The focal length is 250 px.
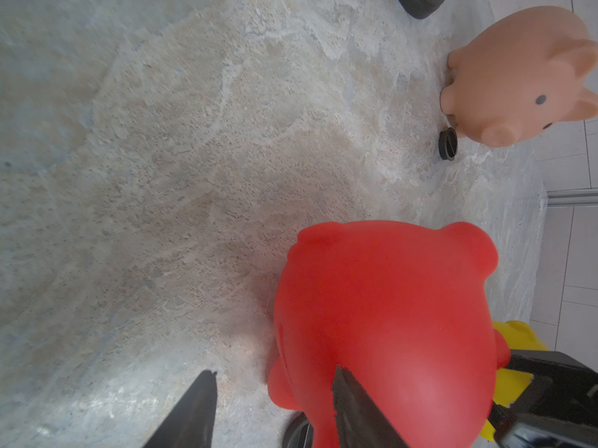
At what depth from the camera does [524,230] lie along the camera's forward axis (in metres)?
0.58

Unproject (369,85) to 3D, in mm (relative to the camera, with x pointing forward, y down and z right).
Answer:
(218, -106, 57)

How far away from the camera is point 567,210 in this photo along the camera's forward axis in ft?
2.37

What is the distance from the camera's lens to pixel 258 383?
0.15 meters

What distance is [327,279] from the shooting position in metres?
0.11

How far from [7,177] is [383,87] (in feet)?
0.82

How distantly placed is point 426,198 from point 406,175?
0.05m

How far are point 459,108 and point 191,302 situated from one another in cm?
32.1

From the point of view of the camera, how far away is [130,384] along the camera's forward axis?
10.6 centimetres

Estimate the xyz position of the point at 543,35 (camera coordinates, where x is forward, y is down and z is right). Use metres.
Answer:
(0.241, -0.150, 0.205)

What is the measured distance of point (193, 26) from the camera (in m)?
0.12

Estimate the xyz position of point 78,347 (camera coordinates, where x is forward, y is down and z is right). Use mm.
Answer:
(94, 48, -92)

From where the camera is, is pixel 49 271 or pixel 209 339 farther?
pixel 209 339

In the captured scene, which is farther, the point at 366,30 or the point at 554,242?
the point at 554,242

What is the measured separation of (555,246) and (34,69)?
0.99 meters

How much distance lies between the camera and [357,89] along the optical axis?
0.21 m

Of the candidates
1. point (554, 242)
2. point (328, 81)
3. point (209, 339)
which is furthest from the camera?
point (554, 242)

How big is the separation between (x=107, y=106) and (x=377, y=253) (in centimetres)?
13.0

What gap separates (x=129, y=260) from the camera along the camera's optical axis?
10.6 cm

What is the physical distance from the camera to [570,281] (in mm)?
674

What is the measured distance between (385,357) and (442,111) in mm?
301

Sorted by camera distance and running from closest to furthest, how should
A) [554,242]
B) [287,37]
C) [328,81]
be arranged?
[287,37] < [328,81] < [554,242]

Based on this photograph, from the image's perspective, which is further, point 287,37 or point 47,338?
point 287,37
